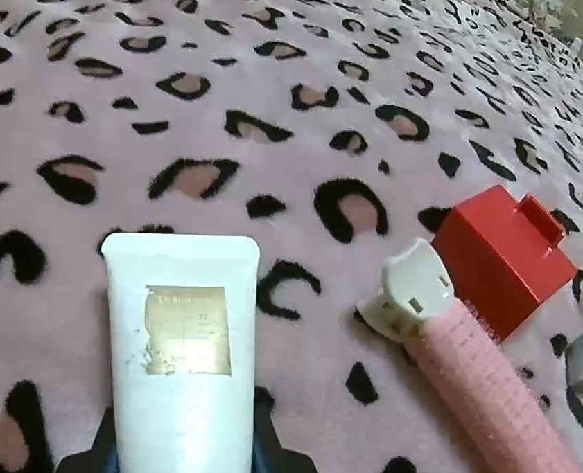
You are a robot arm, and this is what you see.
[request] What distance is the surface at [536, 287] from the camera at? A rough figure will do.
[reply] 0.14 metres
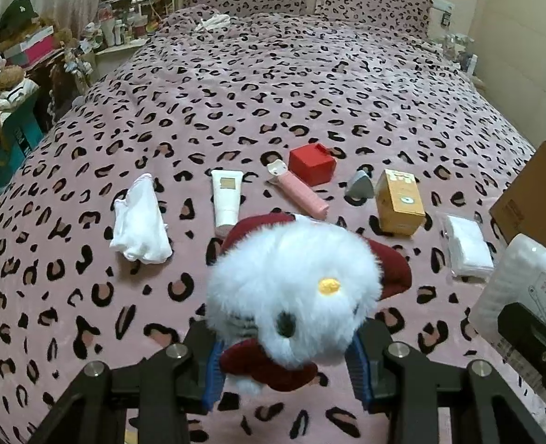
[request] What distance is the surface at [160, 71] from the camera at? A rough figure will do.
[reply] 0.69 metres
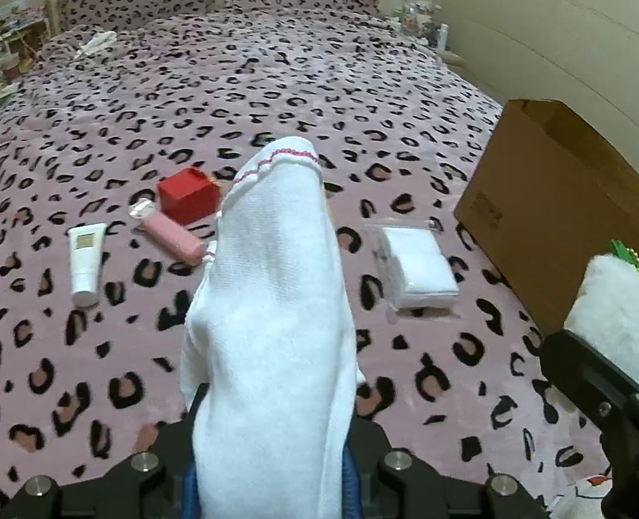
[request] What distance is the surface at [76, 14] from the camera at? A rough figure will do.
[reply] 1.10 metres
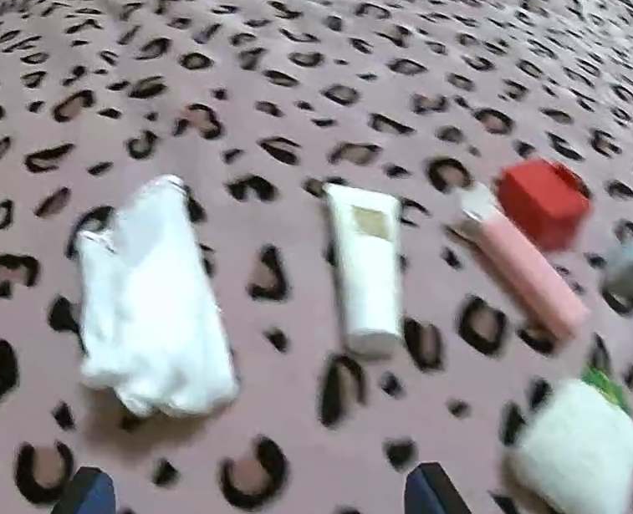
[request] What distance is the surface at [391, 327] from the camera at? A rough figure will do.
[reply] 0.25 metres
